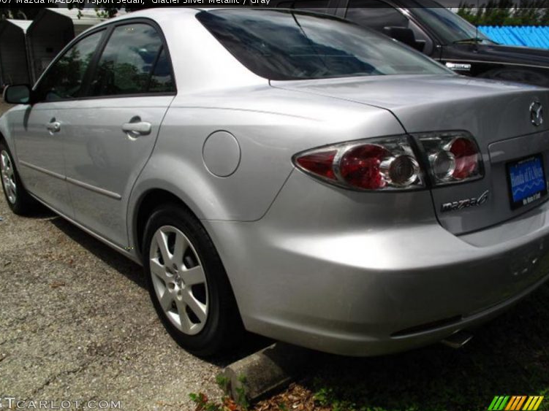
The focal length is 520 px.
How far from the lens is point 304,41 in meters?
2.65

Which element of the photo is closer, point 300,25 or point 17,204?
point 300,25

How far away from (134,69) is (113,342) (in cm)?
148

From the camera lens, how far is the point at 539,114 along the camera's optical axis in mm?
2201

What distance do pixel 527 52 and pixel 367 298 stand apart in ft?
14.9

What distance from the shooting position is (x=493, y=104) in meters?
1.99

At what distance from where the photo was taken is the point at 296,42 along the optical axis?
2611mm

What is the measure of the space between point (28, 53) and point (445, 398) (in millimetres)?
25148

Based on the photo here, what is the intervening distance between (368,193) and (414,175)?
0.17 metres

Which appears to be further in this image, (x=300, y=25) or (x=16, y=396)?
(x=300, y=25)

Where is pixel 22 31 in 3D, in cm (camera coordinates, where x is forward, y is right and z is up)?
(2342, -1129, 779)

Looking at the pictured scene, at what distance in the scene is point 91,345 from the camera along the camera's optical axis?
2.60 metres

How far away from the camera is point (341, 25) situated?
309 centimetres

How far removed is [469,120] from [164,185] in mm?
1301

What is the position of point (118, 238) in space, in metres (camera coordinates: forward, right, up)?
(2.97, -0.89, -0.19)

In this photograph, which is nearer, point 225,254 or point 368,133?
point 368,133

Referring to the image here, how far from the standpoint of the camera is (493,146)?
6.43 feet

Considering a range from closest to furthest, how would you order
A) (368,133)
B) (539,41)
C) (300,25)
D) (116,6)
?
(368,133) < (300,25) < (116,6) < (539,41)

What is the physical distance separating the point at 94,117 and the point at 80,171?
0.41m

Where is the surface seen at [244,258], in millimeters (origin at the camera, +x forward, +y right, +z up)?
(1996, -115, -201)

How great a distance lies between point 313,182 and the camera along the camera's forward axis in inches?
70.6

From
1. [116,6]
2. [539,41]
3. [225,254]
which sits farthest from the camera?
[539,41]

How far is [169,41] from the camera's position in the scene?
8.73 ft
